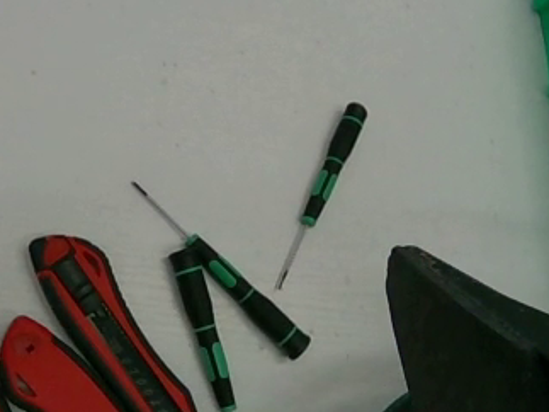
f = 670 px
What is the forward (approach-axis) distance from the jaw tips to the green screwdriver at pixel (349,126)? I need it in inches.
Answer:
9.5
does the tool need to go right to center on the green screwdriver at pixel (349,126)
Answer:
yes
